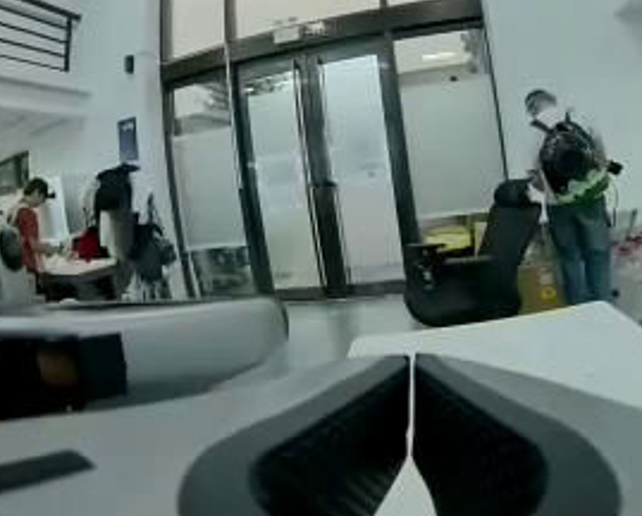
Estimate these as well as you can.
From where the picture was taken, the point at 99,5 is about 11.7 feet away.
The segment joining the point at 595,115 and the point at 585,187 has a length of 4.4 feet.
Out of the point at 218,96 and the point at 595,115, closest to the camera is the point at 595,115.
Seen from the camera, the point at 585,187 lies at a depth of 5.0 feet.
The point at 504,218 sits 6.4 feet from the camera.
